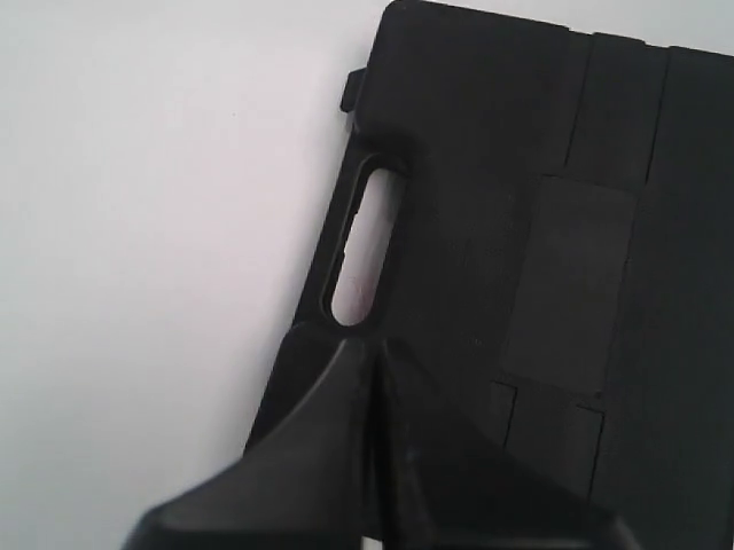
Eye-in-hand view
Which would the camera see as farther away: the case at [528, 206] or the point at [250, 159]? the point at [250, 159]
